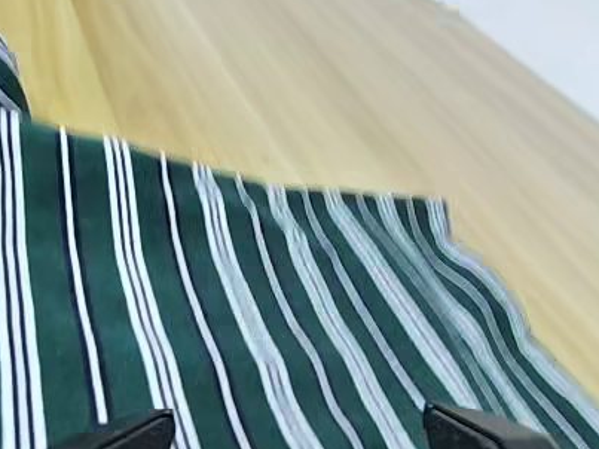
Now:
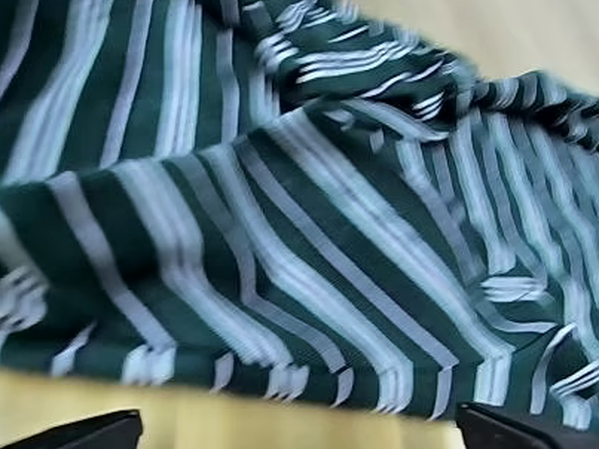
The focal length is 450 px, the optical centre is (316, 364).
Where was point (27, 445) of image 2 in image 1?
on the gripper
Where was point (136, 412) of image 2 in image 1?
on the gripper
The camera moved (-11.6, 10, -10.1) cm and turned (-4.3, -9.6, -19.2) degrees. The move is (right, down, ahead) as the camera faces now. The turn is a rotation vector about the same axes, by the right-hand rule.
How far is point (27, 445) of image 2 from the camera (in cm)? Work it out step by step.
In image 1: it moves with the camera, so can't triangulate
Estimated depth ≈ 7.0 cm
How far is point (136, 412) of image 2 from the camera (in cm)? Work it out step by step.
In image 1: it moves with the camera, so can't triangulate
Estimated depth ≈ 9.6 cm
